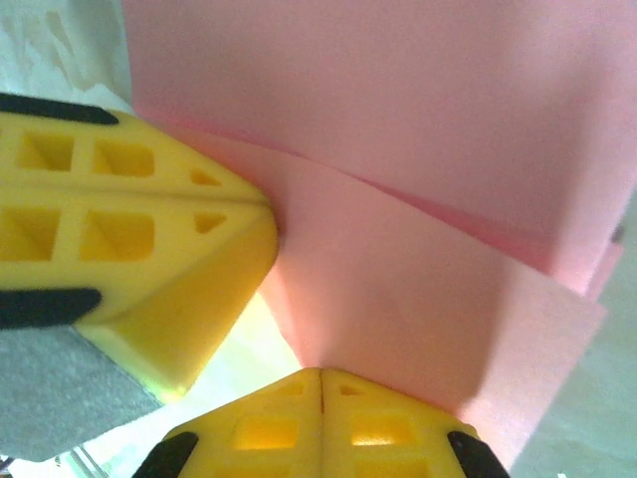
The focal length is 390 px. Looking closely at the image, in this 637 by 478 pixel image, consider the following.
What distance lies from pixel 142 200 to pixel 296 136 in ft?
0.098

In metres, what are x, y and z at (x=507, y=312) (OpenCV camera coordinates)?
(0.030, 0.011, 0.061)

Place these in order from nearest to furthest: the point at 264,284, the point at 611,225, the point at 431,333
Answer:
the point at 611,225
the point at 431,333
the point at 264,284

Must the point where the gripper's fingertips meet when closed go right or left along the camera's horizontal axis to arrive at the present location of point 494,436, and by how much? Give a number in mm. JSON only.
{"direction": "right", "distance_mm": 31}

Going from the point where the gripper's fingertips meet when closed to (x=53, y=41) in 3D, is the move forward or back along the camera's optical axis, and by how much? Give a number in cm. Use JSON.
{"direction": "forward", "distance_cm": 2.5}

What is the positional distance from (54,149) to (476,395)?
89 mm

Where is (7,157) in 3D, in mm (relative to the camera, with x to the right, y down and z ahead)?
(-51, -14, 64)

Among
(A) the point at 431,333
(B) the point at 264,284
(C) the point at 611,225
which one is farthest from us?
(B) the point at 264,284

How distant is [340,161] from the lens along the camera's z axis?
0.231 ft

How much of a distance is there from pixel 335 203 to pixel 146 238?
1.35 inches

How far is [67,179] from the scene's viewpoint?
64 millimetres

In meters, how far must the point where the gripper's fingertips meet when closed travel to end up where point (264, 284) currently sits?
0.029

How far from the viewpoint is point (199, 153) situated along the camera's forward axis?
3.21 inches

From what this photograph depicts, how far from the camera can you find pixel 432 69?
5.6 centimetres

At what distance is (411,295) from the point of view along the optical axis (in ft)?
0.232

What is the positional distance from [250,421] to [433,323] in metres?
0.037

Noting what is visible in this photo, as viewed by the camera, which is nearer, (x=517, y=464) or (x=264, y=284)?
(x=517, y=464)

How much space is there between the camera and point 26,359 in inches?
1.99

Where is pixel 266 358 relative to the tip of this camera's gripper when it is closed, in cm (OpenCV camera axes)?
(-1.5, -0.4, 1.2)

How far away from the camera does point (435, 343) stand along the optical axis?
2.79 inches

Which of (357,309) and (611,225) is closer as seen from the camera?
(611,225)

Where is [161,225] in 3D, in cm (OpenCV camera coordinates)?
(-2.6, -0.3, 6.5)

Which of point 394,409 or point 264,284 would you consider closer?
point 394,409

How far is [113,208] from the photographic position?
0.209ft

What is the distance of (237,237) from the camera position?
6.9 cm

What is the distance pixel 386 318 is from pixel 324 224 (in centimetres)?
2.2

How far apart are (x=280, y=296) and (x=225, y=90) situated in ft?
0.154
